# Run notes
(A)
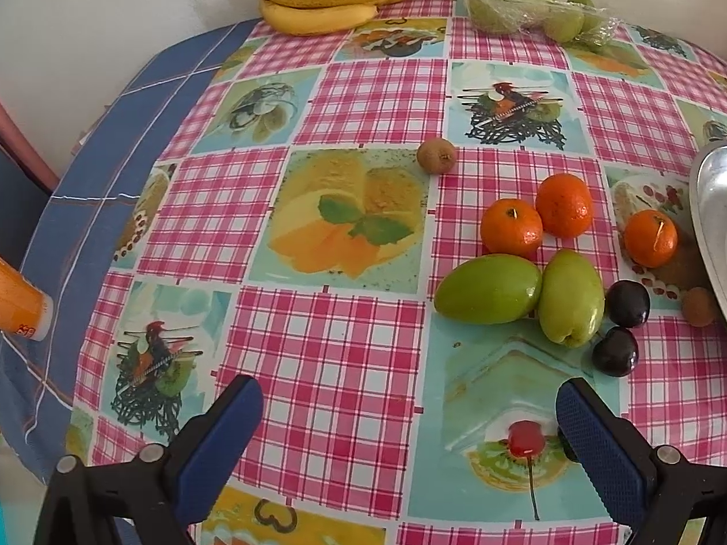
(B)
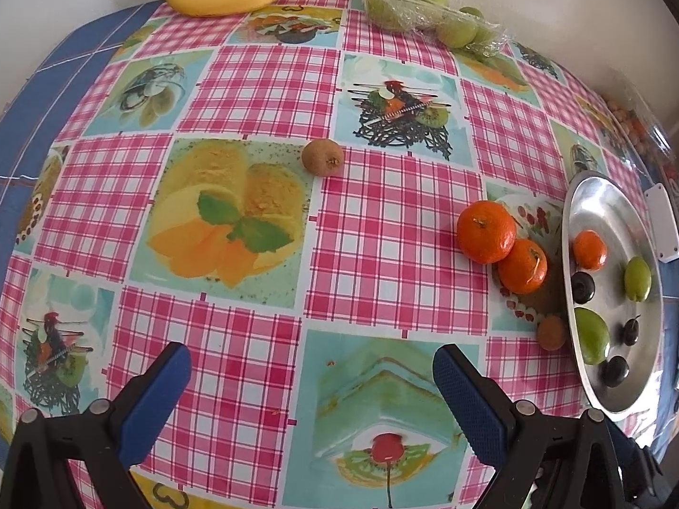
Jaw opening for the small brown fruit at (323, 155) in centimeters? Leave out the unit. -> 2.8
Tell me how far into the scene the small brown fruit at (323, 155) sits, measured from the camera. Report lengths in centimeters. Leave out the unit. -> 17.2
